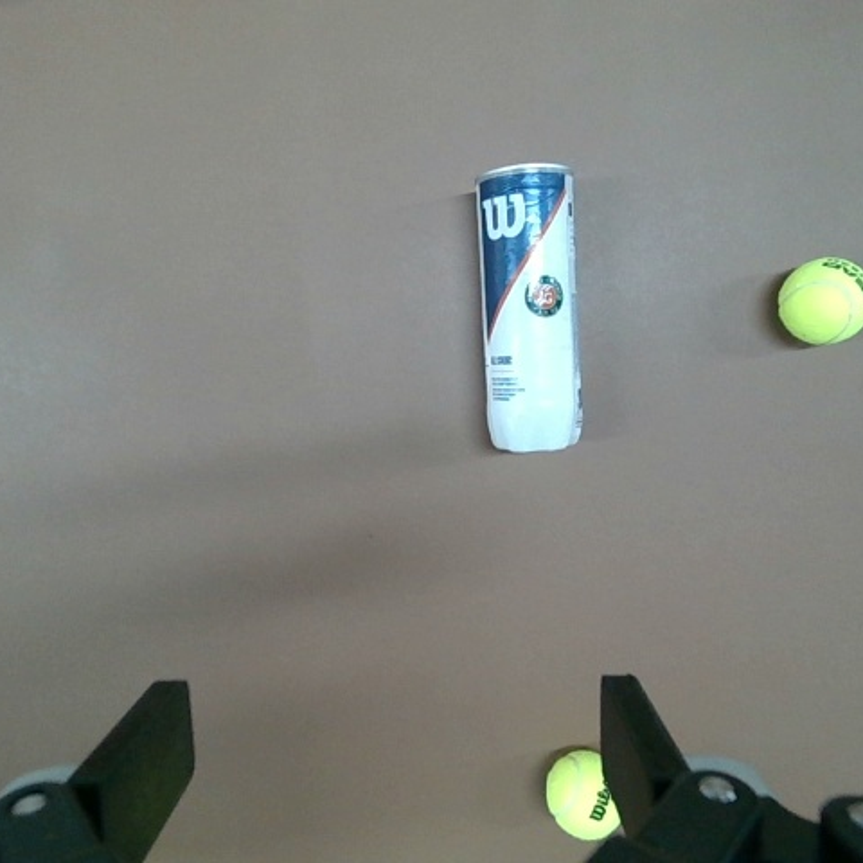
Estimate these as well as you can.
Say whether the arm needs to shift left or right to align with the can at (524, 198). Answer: right
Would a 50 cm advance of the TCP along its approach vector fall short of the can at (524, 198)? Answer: no
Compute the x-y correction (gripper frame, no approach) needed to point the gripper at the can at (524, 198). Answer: right: 7.3 cm and up: 19.1 cm
